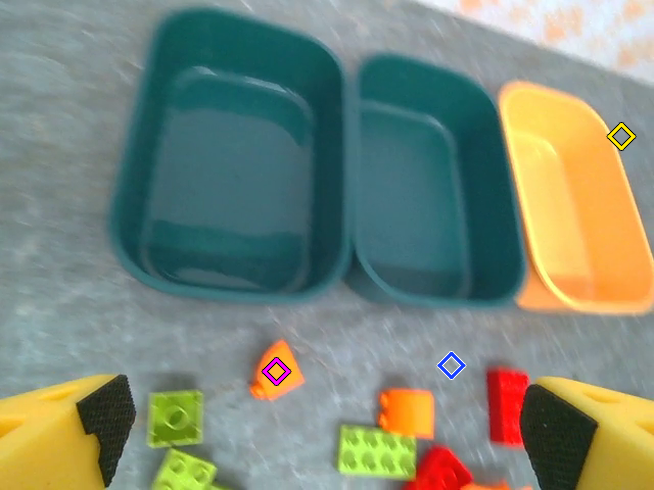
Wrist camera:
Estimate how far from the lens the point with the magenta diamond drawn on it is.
28.3 cm
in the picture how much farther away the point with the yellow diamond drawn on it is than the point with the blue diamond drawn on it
21.3 cm
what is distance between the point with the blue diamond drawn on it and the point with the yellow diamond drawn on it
46.8 cm
